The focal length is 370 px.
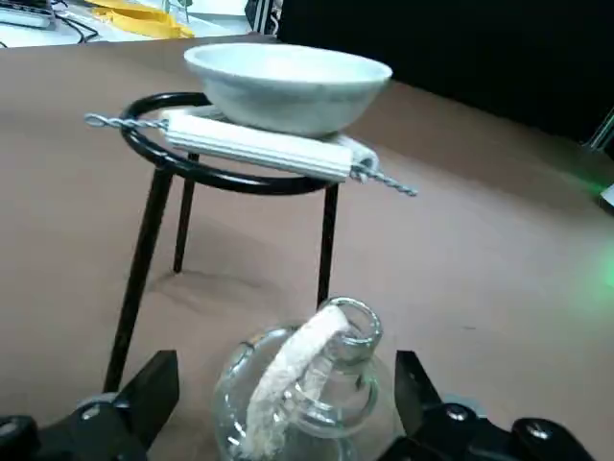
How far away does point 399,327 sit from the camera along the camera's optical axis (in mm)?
259

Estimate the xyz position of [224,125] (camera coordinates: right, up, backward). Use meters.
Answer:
(-0.025, 0.033, -0.111)

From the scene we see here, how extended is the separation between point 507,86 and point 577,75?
18.5cm

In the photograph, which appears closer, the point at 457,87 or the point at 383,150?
the point at 383,150

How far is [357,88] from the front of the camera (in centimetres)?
10.5

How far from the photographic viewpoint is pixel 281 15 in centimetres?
121.8

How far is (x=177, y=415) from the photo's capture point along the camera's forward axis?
0.17m

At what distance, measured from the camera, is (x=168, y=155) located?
0.357 feet

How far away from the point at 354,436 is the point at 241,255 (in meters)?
0.15

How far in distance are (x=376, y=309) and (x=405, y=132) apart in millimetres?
516

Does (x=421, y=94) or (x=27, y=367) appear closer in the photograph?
(x=27, y=367)

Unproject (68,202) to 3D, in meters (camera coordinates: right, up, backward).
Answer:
(-0.180, 0.025, -0.277)

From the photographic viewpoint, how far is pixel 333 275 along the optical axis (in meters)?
0.29

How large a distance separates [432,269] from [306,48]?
241 mm

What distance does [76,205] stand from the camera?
0.905ft

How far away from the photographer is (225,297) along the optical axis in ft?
0.79

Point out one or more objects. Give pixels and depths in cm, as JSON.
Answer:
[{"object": "triangle", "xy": [258, 145], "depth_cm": 10.9}]

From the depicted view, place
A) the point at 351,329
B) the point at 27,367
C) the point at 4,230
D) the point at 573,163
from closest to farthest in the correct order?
the point at 351,329 → the point at 27,367 → the point at 4,230 → the point at 573,163
